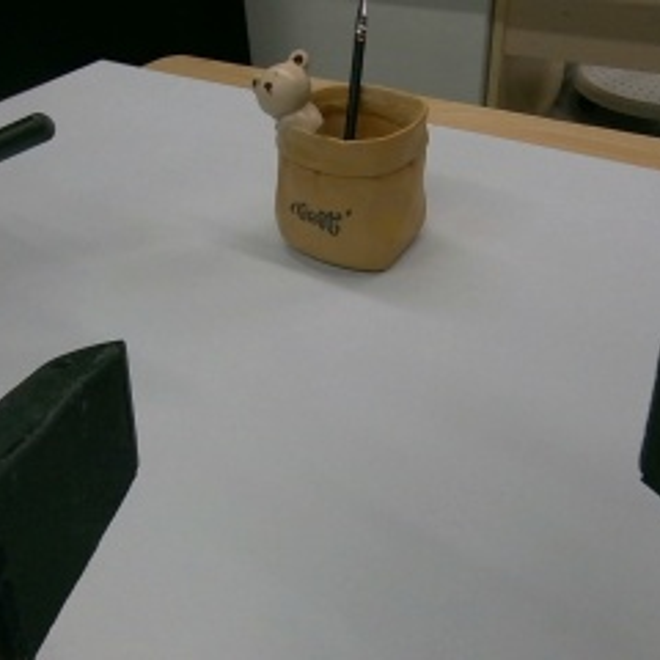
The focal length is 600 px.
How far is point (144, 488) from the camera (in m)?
0.233
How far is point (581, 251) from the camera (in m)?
0.329
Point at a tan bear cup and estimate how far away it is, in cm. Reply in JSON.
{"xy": [350, 193], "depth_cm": 29.4}
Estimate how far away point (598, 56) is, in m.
1.345
